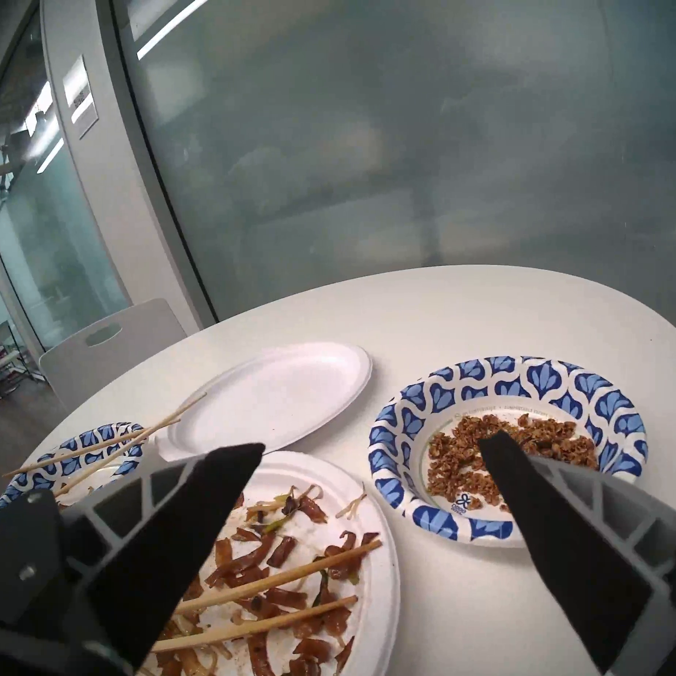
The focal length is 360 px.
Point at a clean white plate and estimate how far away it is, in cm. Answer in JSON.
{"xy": [278, 396], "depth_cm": 43.5}
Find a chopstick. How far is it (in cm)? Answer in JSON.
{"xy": [255, 625], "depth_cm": 17.7}
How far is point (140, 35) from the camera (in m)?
0.89
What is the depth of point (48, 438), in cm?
49.5
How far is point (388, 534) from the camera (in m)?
0.20
